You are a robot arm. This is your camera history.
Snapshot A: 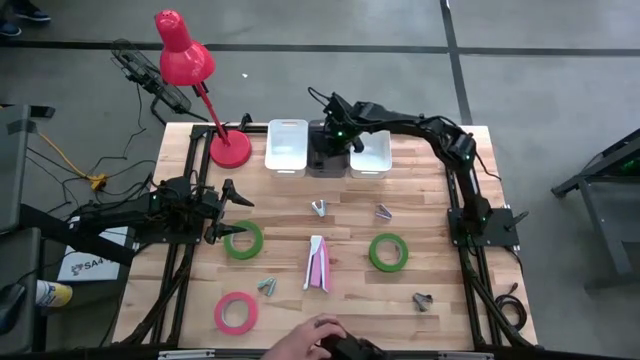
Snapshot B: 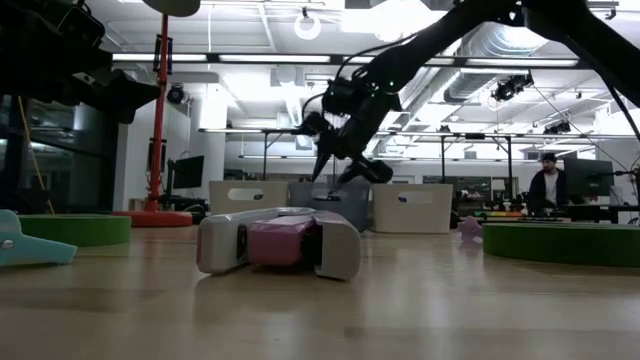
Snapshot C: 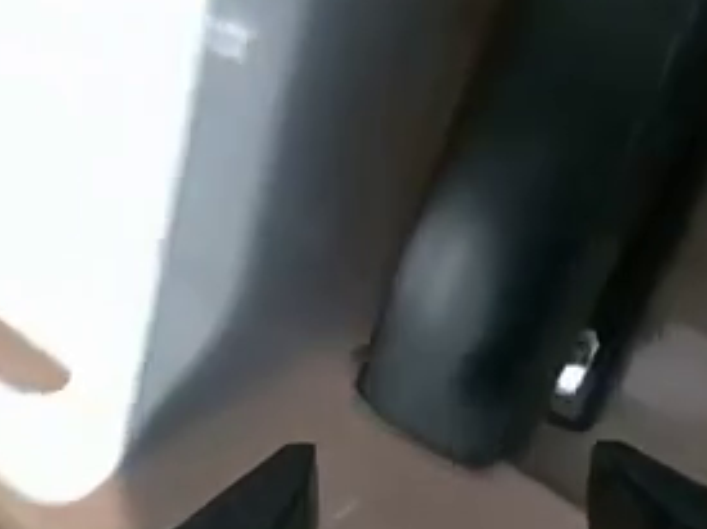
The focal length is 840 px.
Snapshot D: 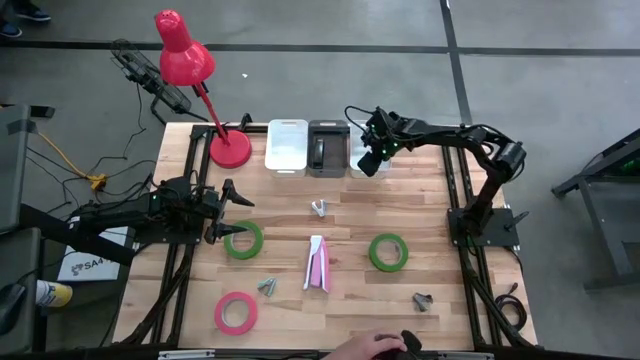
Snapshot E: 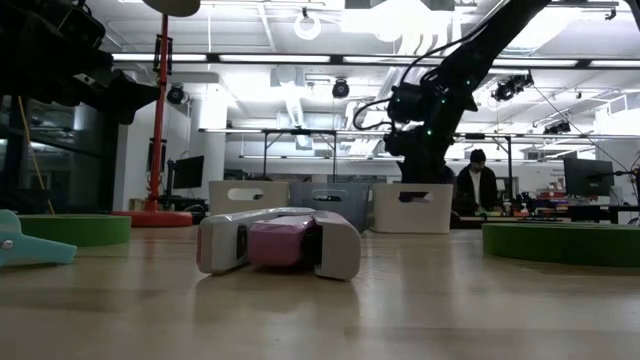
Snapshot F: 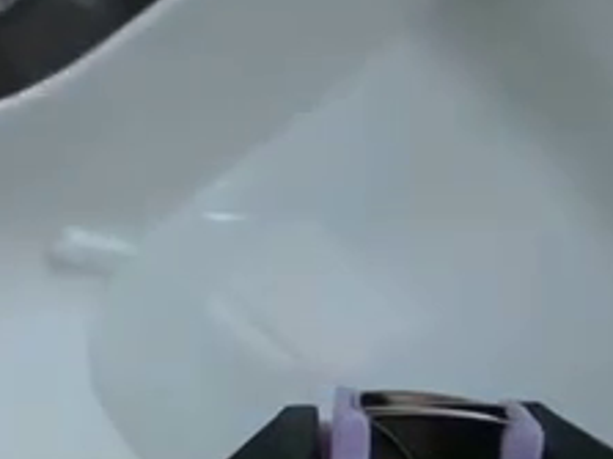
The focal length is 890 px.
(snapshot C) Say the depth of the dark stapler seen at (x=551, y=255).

Around 12.6cm.

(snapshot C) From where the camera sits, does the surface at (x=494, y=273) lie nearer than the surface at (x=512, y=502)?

Yes.

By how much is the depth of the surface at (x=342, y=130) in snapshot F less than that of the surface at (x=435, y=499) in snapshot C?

5.3cm.

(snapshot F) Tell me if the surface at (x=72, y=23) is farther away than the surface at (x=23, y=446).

Yes.

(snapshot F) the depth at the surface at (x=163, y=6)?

Around 10.6cm.

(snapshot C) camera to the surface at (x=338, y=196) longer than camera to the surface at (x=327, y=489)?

No.

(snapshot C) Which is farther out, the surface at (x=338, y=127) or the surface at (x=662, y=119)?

The surface at (x=338, y=127).

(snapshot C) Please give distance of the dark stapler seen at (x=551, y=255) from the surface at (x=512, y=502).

Around 8.8cm.

